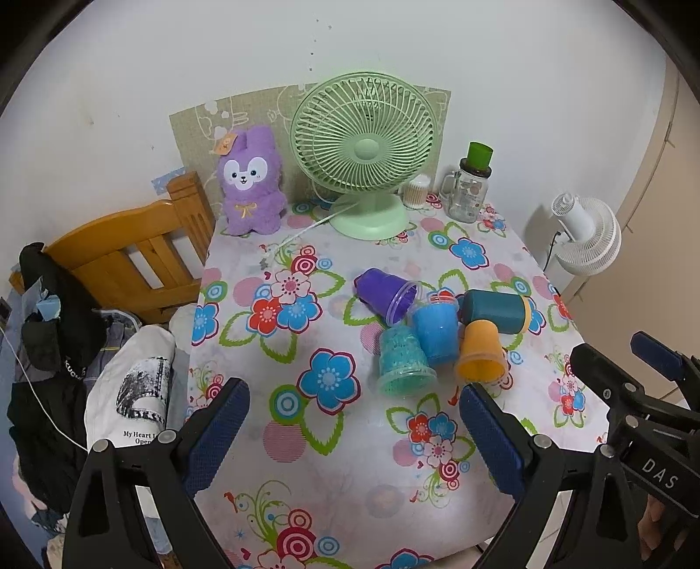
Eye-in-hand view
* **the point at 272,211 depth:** 50.3 centimeters
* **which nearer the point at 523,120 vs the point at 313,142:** The point at 313,142
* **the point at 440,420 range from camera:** 32.6 centimeters
